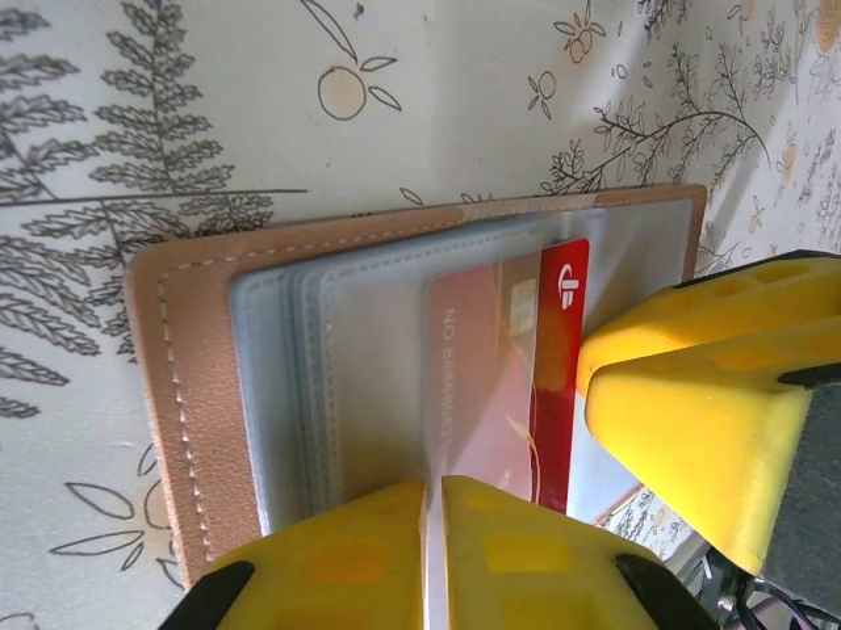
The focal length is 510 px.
To have my jaws aim straight at the red credit card seen at (565, 261), which way in my camera view: up or down?
up
Relative to my fingertips, how far to the side is the red credit card seen at (565, 261)? Report lengths in inches. Just the number. Use signs: + is right.
1.1
How much approach distance remains between the fingertips and the red credit card seen at (565, 261)? Report lengths in inches. Just the number.
1.3
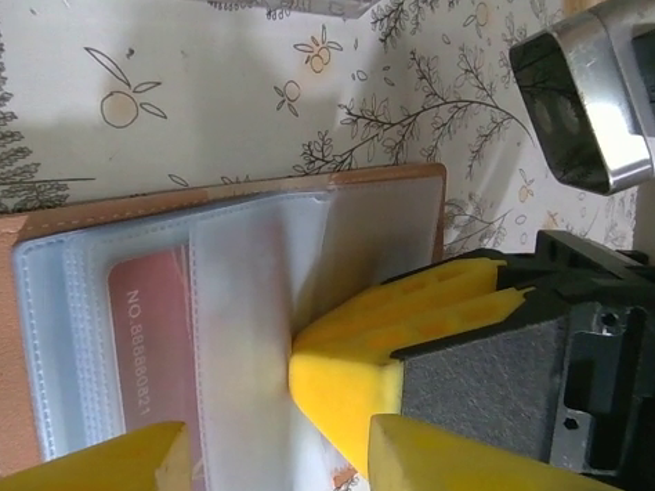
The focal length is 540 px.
To have my jaws aim straight at the red credit card seen at (149, 295), which way in my camera view: up or down?
up
Relative to my fingertips, how far to the side is the red credit card seen at (149, 295)? Report lengths in inches. Just the number. Positive means right.
-1.1
How much approach distance remains between the fingertips and the red credit card seen at (149, 295)? Report lengths in inches. Just the number.
1.1
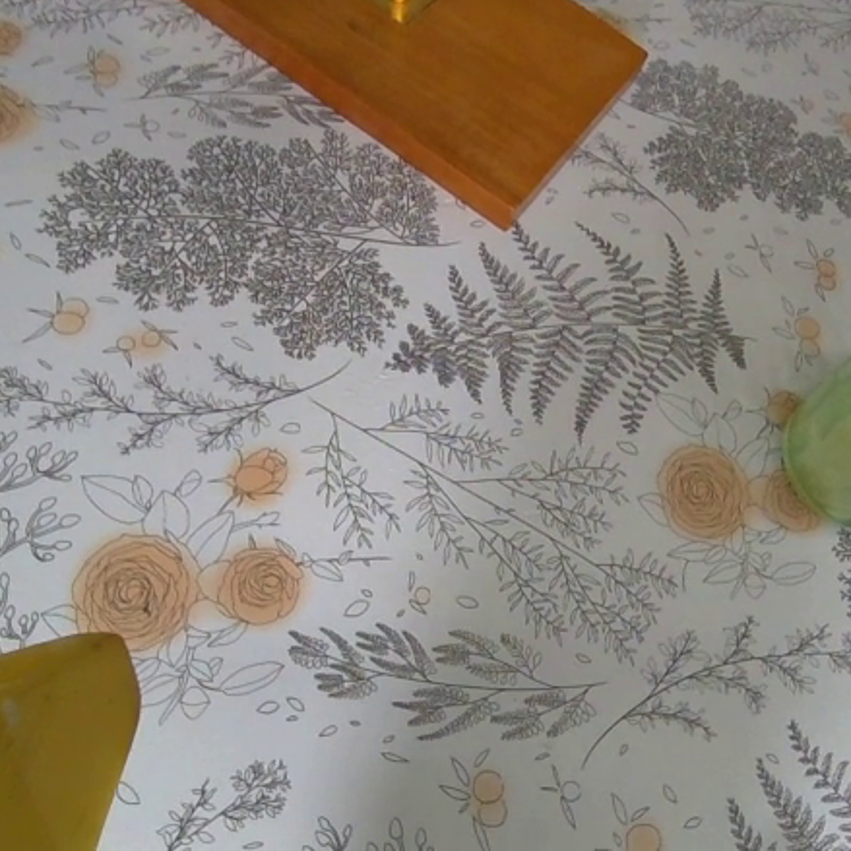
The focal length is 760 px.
To have my jaws aim straight at the wooden board seen at (485, 90), which way in my camera view: up or down?
up
Relative to my fingertips, how far to the side is the wooden board seen at (485, 90)? Report lengths in inches. Just the number. Positive means right.
-0.3
How much approach distance remains between the fingertips and the wooden board seen at (485, 90)? Report lengths in inches. Just the number.
11.5
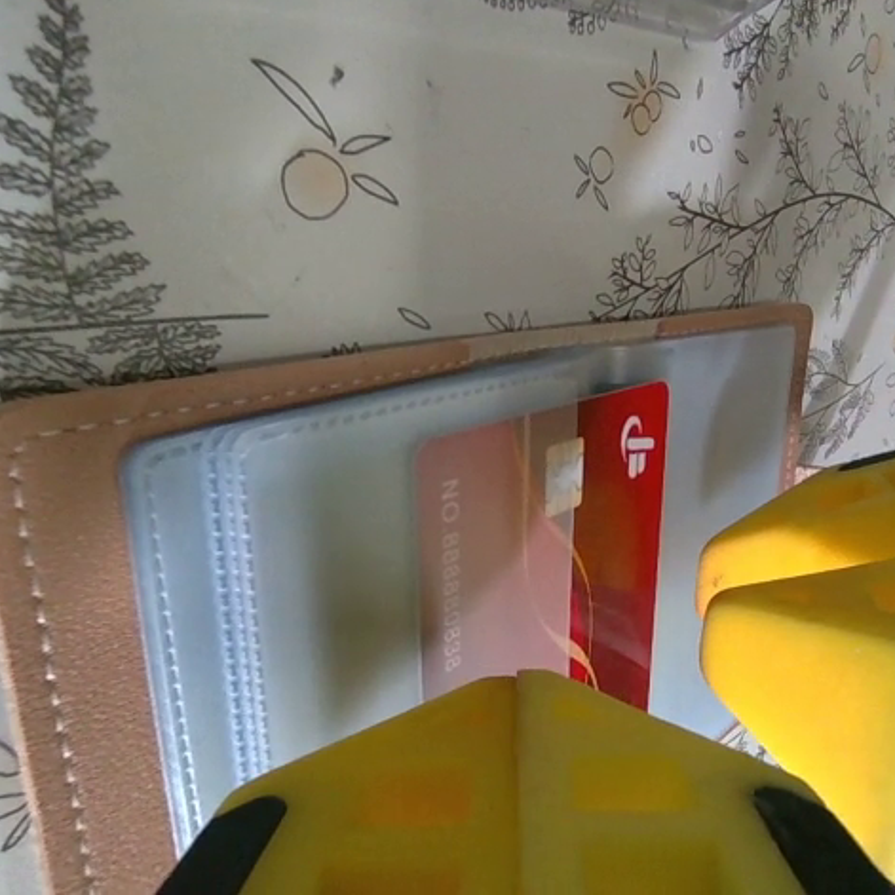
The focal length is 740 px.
To have my jaws aim straight at the red credit card seen at (622, 424), which way in my camera view: up or down?
up
Relative to my fingertips, how far to the side is the red credit card seen at (622, 424)? Report lengths in inches. Just the number. Positive means right.
0.7
How much approach distance remains between the fingertips and the red credit card seen at (622, 424)? Report lengths in inches. Just the number.
1.7
